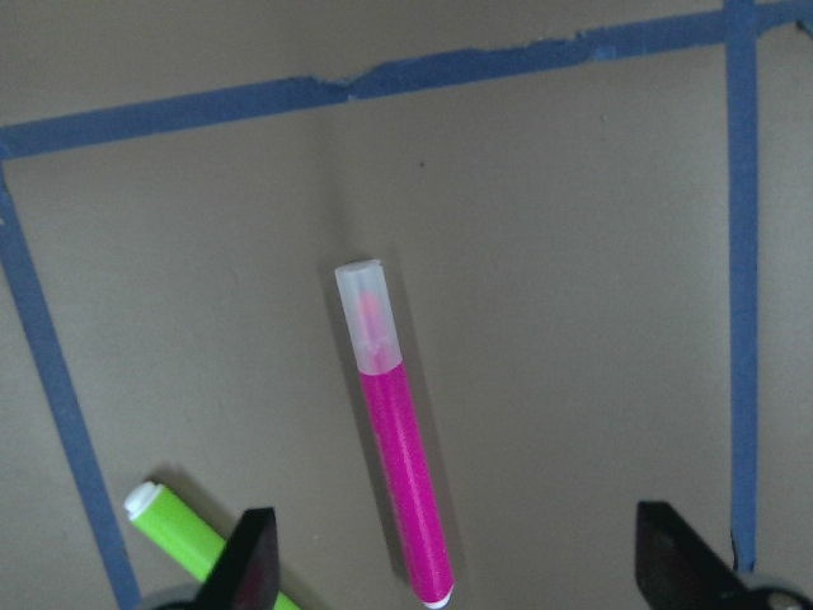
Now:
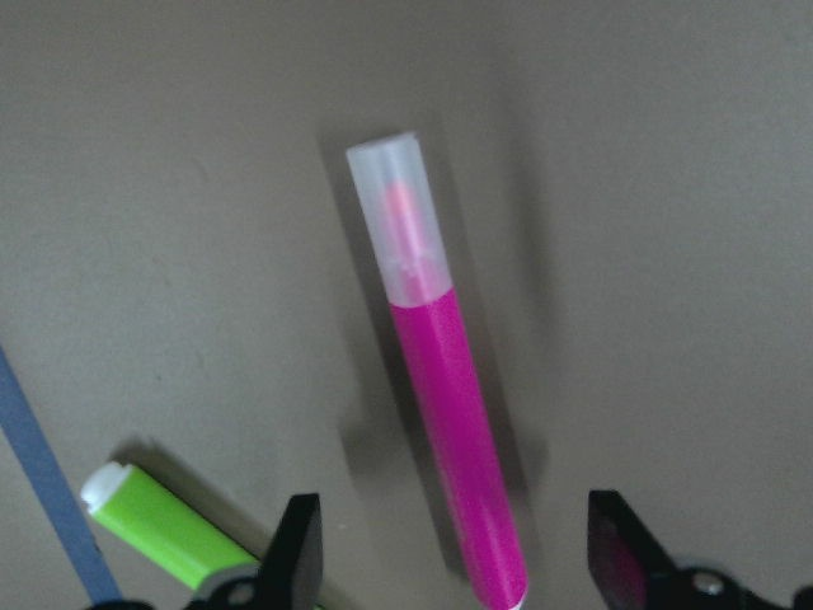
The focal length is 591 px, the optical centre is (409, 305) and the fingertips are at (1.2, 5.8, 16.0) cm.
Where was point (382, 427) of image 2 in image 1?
[350, 460]
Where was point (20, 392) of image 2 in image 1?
[84, 427]
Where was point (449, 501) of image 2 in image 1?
[398, 519]
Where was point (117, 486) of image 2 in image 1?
[151, 500]
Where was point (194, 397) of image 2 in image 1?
[214, 433]
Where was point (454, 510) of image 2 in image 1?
[399, 524]
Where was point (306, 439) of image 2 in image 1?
[293, 467]
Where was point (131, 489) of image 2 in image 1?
[160, 503]
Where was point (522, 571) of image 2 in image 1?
[449, 572]
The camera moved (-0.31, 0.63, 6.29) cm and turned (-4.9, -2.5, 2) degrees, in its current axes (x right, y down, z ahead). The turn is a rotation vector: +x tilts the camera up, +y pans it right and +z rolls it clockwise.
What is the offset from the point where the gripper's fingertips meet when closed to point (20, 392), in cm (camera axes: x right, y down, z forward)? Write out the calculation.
In image 1: (84, 427)
Lens distortion: small
Corrected for the turn = (84, 427) rotated by (4.9, 2.5, -2) degrees = (125, 383)
Parallax in x = 125 - 20 = 105 px
Pixels from centre = 125 - 409 = -284 px
Depth = (focal length · move right - pixels from centre · move ahead) / parallax = (591 · (-0.31) - (-284) · 6.29) / 105 = (-183.21 - (-1786.36)) / 105 = 1603.15 / 105 = 15.3 cm
Right of the camera = (x - centre x) · depth / focal length = (20 - 409) · 15.3 / 591 = -10.1 cm
Down from the camera = (y - centre y) · depth / focal length = (392 - 305) · 15.3 / 591 = 2.3 cm
From the fingertips = (right, down, depth) - fingertips = (-10.1, 2.3, 15.3) - (1.2, 5.8, 16.0) = (-11.3, -3.5, -0.7) cm
Between the fingers? no
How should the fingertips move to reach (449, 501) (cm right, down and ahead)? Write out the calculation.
In image 1: (398, 519)
Lens distortion: small
Corrected for the turn = (398, 519) rotated by (4.9, 2.5, -2) degrees = (430, 463)
Parallax in y = 463 - 501 = -38 px
Pixels from centre = 463 - 305 = 158 px
Depth = (focal length · move down - pixels from centre · move ahead) / parallax = (591 · 0.63 - 158 · 6.29) / (-38) = (372.33 - 993.82) / (-38) = -621.49 / (-38) = 16.4 cm
Right of the camera = (x - centre x) · depth / focal length = (449 - 409) · 16.4 / 591 = 1.1 cm
Down from the camera = (y - centre y) · depth / focal length = (501 - 305) · 16.4 / 591 = 5.4 cm
From the fingertips = (right, down, depth) - fingertips = (1.1, 5.4, 16.4) - (1.2, 5.8, 16.0) = (-0.1, -0.4, 0.4) cm
Between the fingers? yes
